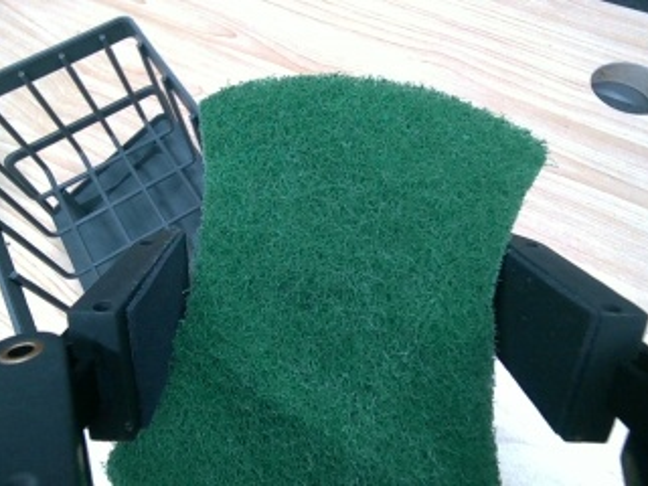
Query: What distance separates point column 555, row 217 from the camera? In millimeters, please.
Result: About 265 millimeters from the camera.
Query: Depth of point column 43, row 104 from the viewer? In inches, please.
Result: The depth is 8.0 inches.
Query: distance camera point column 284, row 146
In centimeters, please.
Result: Estimated at 8.8 centimeters.
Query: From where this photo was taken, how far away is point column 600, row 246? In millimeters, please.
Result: Close to 256 millimeters.
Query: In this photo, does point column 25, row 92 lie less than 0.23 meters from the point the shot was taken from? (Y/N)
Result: N
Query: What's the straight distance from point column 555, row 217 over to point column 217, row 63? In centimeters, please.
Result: approx 25.8 centimeters
